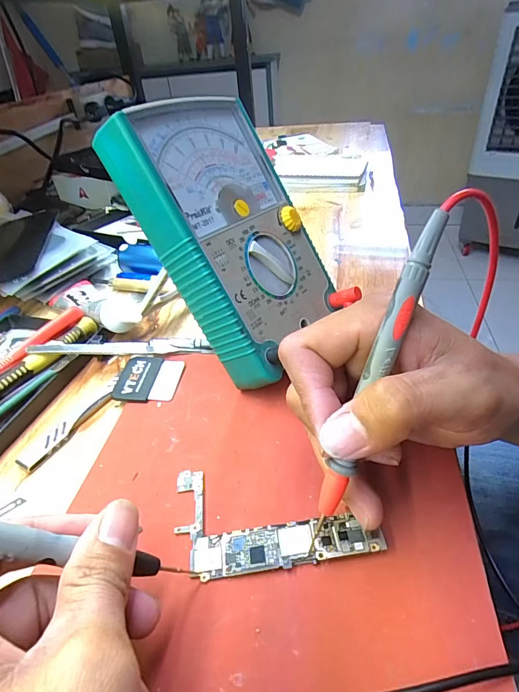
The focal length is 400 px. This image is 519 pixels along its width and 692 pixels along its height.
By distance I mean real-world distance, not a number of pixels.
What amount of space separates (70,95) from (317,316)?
74.3 cm

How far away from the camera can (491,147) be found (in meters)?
1.596

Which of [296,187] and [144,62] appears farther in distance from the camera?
[144,62]

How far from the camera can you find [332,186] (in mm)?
563

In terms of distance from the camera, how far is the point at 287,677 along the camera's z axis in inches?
5.68

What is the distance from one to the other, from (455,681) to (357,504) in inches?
2.49

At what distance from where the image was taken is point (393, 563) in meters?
0.172

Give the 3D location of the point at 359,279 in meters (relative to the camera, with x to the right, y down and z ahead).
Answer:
(0.093, -0.062, 0.372)

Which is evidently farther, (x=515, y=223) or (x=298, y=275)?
(x=515, y=223)

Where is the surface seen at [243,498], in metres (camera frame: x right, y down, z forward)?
(-0.008, 0.076, 0.200)

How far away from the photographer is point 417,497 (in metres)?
0.189

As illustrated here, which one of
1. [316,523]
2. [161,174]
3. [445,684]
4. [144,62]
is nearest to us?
[445,684]

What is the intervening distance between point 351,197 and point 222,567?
1.709ft

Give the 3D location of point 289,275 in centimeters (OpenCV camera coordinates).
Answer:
(1.9, -4.5, 25.8)

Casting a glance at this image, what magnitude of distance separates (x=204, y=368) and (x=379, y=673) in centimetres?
18.9

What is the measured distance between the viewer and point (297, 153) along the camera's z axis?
0.720m

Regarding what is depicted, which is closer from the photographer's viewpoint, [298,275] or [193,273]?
[193,273]

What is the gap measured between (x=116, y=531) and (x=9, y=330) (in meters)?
0.269

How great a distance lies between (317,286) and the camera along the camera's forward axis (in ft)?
0.925

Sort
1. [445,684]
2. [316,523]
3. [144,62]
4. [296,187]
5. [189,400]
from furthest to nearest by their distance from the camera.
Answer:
[144,62] → [296,187] → [189,400] → [316,523] → [445,684]

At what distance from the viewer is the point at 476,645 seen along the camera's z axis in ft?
0.485

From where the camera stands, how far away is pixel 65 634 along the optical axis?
104mm
